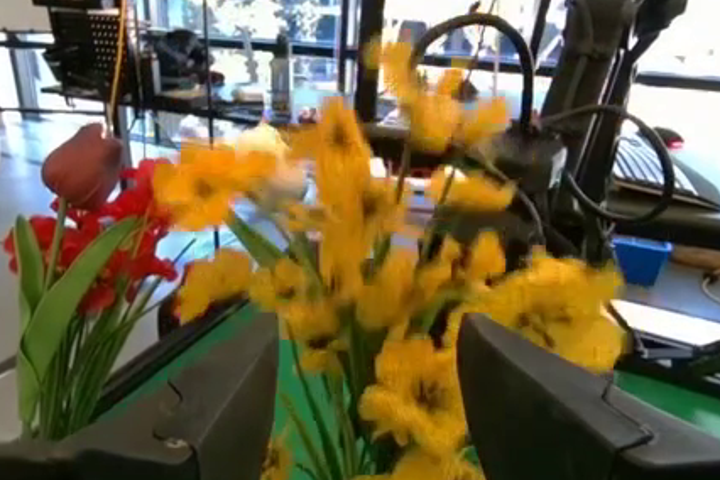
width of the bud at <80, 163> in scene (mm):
46
